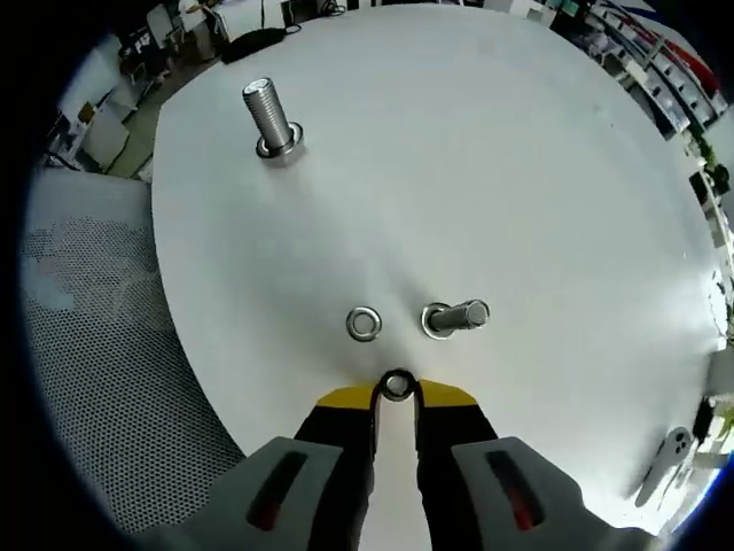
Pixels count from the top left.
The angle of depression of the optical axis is 77 deg.
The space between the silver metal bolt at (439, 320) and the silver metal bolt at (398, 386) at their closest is 2.7 centimetres.
